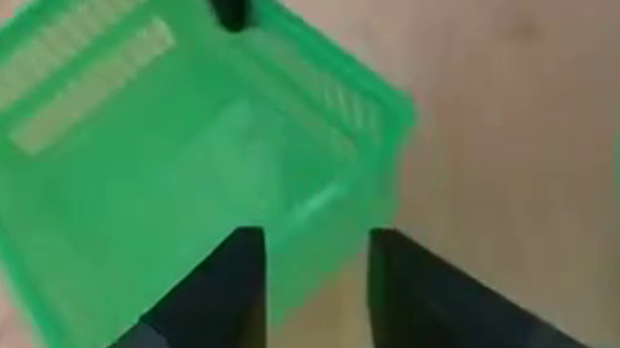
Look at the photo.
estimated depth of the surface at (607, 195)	27.0cm.
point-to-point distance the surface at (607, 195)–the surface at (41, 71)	20.8cm.
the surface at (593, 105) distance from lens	28.5cm.
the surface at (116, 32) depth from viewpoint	26.7cm.
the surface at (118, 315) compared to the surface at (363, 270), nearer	The surface at (118, 315).
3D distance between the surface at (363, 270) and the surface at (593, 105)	10.8cm.
